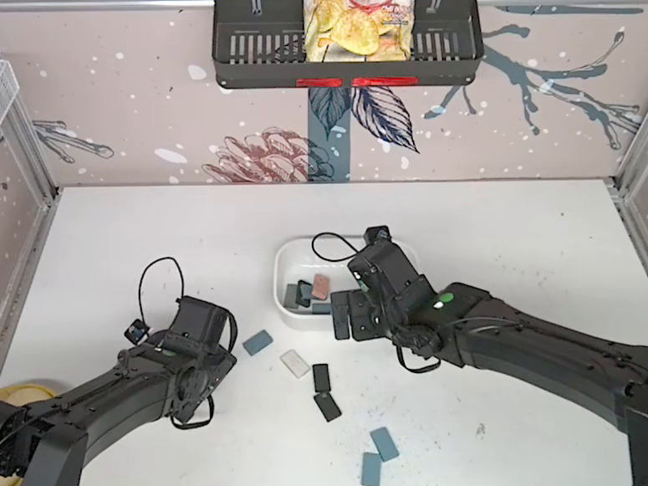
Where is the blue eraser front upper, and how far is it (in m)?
(385, 444), 0.893 m
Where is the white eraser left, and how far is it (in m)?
(293, 361), 0.976 m
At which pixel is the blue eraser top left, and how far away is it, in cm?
(260, 340), 99.8 cm
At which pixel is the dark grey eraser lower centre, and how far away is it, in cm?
(327, 406), 92.5 cm
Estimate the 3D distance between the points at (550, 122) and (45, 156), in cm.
100.7
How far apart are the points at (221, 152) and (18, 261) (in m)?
0.445
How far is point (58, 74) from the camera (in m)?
1.092
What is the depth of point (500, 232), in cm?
116.1
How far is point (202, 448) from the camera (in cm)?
88.5
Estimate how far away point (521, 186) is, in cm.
126.0
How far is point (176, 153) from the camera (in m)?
1.227
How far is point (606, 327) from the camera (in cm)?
101.8
